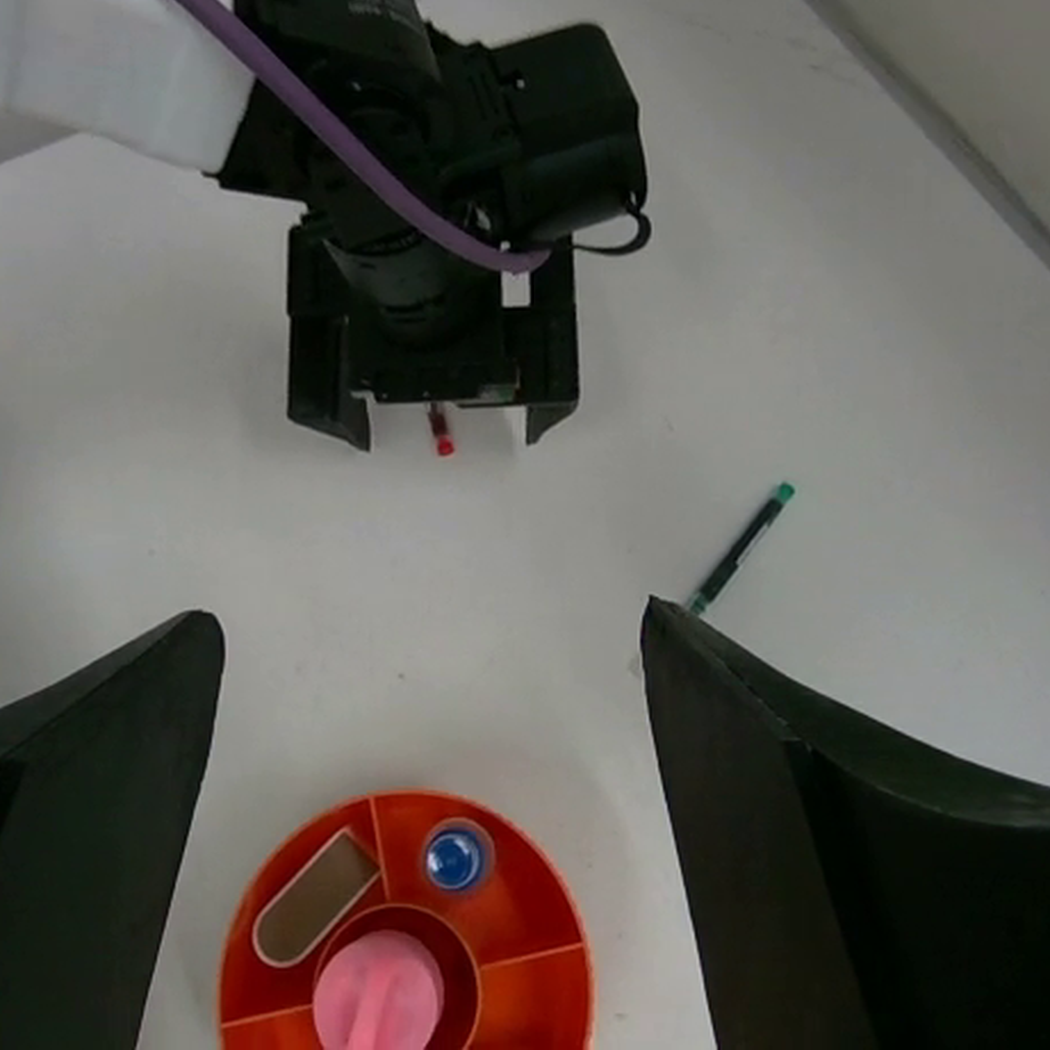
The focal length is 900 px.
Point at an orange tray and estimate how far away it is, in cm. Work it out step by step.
Location: (520, 953)
Edge pixels: (235, 920), (577, 920)
Span in the image = 577 − 235 = 342 px
Actual span ≈ 14.2 cm
Distance from the camera = focal length × actual span / span in the image = 900 × 14.2 / 342 = 37.4 cm
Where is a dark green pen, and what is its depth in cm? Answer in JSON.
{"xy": [714, 584], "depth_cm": 49.5}
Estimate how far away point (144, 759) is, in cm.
11.4
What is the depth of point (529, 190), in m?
0.315
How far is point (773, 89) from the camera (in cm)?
62.9
